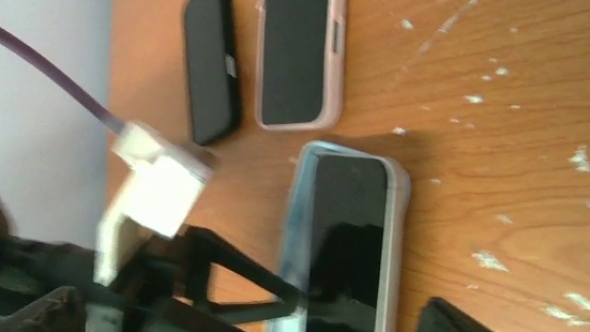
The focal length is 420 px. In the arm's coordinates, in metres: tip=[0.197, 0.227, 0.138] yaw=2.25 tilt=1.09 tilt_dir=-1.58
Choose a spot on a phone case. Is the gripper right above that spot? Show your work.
Phone case: at (334, 65)
Where the gripper would land: (525, 265)
Gap right in the picture ≈ -0.090 m
Gap up in the picture ≈ 0.107 m
Picture right, in the arm's axes = (cos(yaw), sin(yaw)) = (cos(2.25), sin(2.25)) = (-0.628, 0.778)
Picture up, in the arm's axes = (-sin(yaw), cos(yaw)) = (-0.778, -0.628)
Move = gap right × picture right + gap up × picture up = -0.090 × (-0.628, 0.778) + 0.107 × (-0.778, -0.628) = (-0.027, -0.137) m
Target = tip + move = (0.197, 0.227) + (-0.027, -0.137) = (0.170, 0.090) m
Length of the move = √((-0.027)² + (-0.137)²) = 0.140 m
Lined up (within 0.02 m)? 0.140 ≥ 0.02, so no
